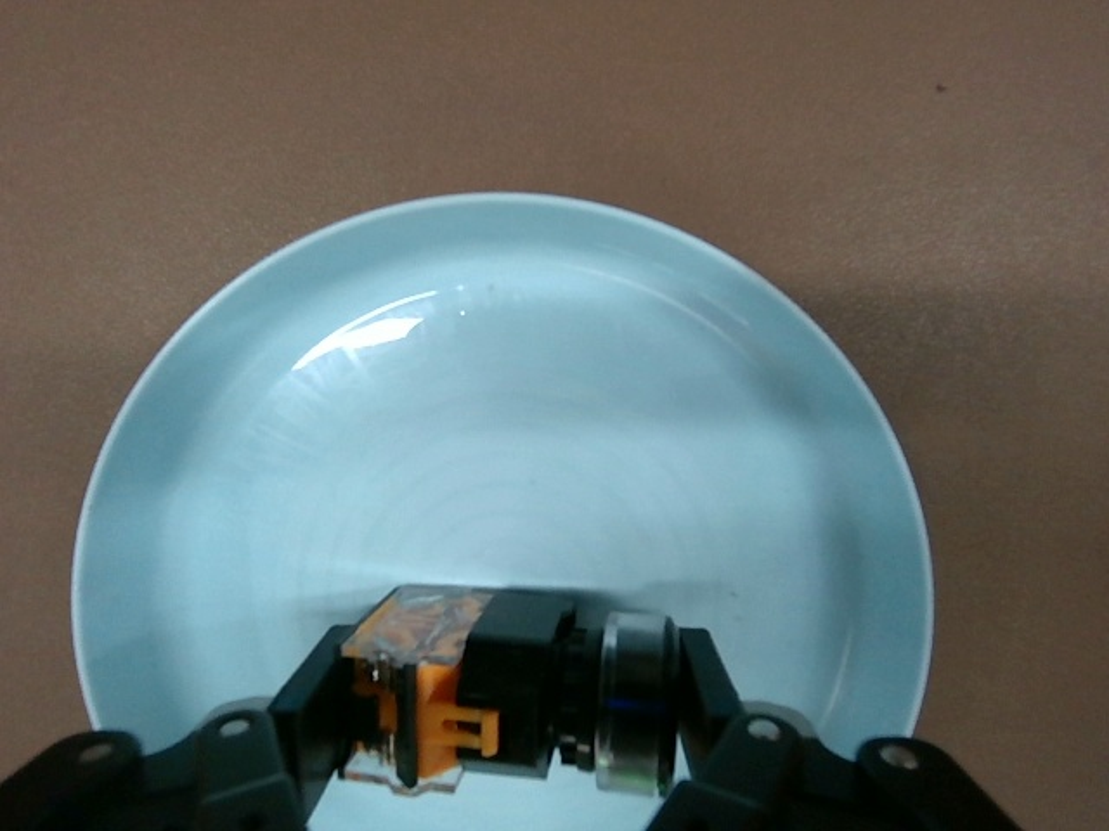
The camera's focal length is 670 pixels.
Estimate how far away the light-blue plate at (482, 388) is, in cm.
13.9
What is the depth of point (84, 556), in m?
0.138
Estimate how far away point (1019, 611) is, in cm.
16.8
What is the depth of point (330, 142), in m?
0.149
